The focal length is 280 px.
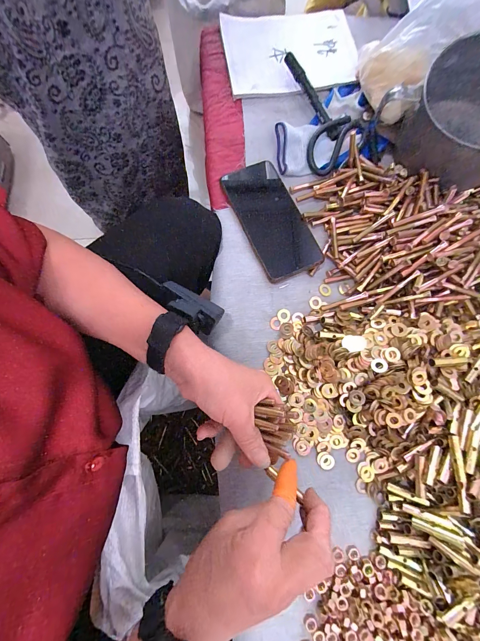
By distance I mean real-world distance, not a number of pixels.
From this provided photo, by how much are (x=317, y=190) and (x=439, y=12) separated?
0.661 feet

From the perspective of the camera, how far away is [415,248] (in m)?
0.326

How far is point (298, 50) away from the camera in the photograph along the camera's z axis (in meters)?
0.420

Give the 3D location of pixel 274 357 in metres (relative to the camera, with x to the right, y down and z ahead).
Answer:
(0.042, 0.045, 0.342)

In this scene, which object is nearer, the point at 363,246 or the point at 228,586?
the point at 228,586

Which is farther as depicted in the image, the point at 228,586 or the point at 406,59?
the point at 406,59

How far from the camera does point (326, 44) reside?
1.397ft

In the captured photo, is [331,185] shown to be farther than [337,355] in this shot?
Yes

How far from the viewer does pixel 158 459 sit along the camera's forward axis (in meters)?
0.613

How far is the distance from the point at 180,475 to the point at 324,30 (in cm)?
83.0

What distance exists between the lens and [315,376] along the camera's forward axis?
333 mm

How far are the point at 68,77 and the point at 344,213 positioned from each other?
1.252 feet

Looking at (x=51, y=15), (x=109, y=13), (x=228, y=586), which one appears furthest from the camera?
(x=109, y=13)

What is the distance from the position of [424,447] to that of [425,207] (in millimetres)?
274

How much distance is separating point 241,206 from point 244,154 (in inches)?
3.35

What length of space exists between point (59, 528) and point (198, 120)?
106.1 centimetres

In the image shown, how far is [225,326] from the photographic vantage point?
1.152 feet

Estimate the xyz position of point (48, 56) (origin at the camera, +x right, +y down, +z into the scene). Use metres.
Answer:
(-0.209, -0.288, 0.306)

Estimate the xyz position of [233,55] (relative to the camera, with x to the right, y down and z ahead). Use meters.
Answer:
(-0.010, -0.389, 0.412)

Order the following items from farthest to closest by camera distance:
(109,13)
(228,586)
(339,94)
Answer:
(339,94)
(109,13)
(228,586)

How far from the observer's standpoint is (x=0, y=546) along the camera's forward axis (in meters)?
0.182

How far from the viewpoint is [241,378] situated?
0.272 meters

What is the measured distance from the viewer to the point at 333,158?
391mm
